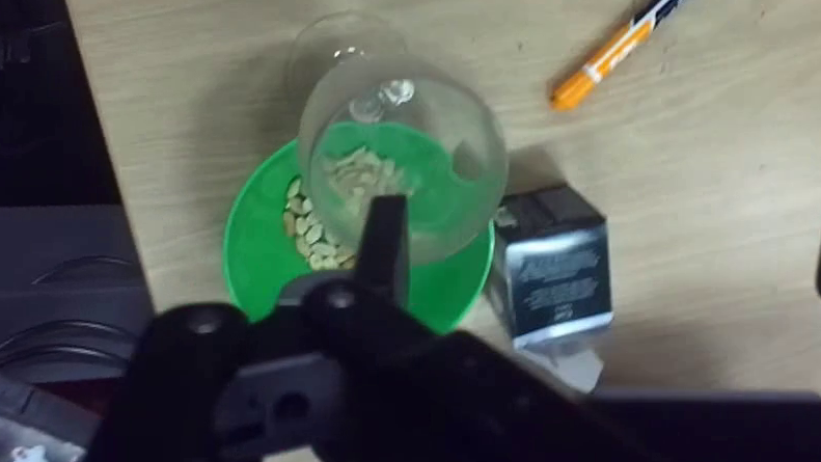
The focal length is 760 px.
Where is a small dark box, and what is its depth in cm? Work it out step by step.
Position in the image: (549, 291)
Endpoints: (541, 190), (553, 340)
Apparent span = √((553 - 541)² + (340 - 190)²) = 150 px
Real span ≈ 9.9 cm
Depth = focal length × real span / apparent span = 760 × 9.9 / 150 = 50.2 cm
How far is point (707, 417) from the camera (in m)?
0.093
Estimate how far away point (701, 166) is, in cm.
56.9
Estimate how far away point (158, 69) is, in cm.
45.7
